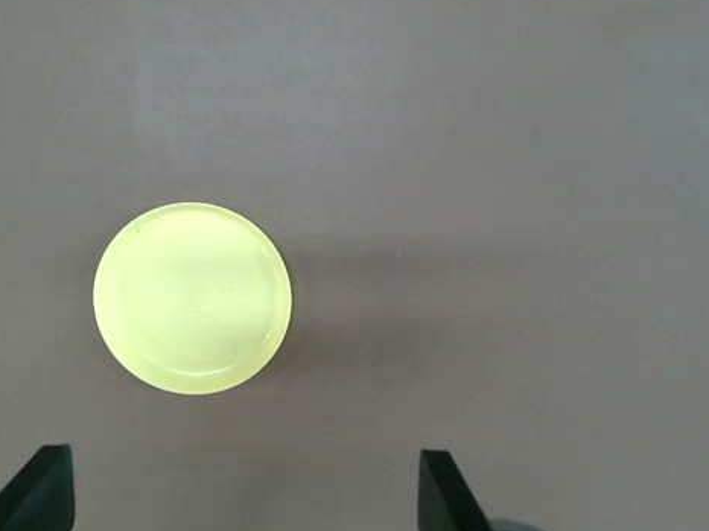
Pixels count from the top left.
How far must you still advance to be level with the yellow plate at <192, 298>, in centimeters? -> That'd be 40.6 cm.
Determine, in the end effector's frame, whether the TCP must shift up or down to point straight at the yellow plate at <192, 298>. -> Go down.
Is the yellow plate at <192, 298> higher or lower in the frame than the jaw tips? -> The yellow plate at <192, 298> is higher in the frame.
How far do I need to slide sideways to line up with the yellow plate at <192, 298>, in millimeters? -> Close to 80 mm left.
